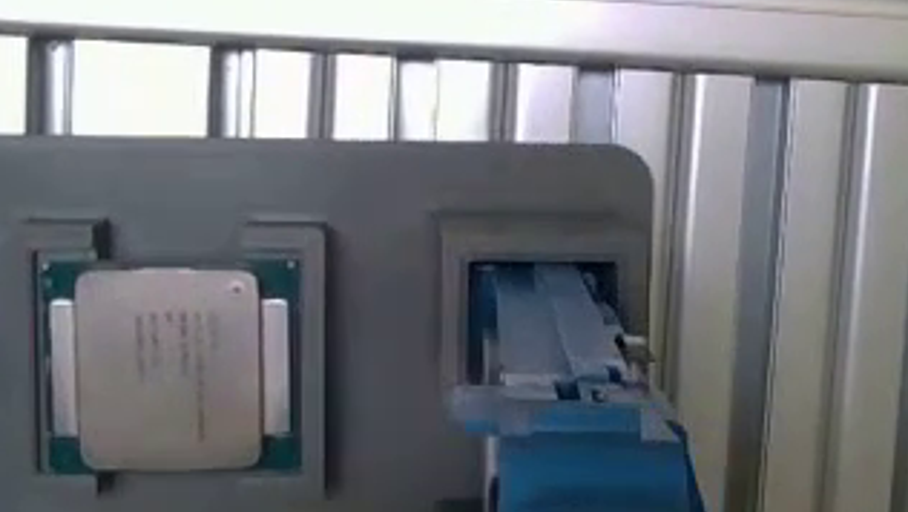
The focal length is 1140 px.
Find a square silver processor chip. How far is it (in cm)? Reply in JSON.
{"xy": [168, 337], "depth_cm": 23.5}
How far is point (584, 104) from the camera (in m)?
0.262
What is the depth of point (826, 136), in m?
0.267
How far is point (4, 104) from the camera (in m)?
0.249
